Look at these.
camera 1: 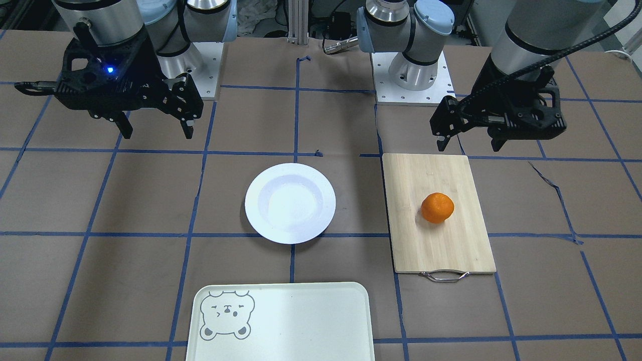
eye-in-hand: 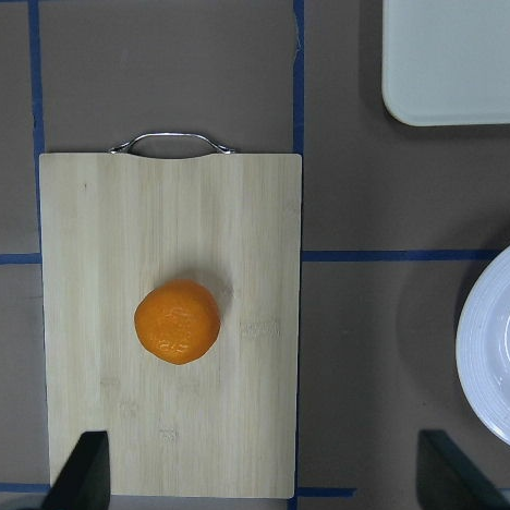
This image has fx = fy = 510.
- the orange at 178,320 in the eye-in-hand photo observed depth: 0.408 m.
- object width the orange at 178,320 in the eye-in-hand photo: 0.069 m.
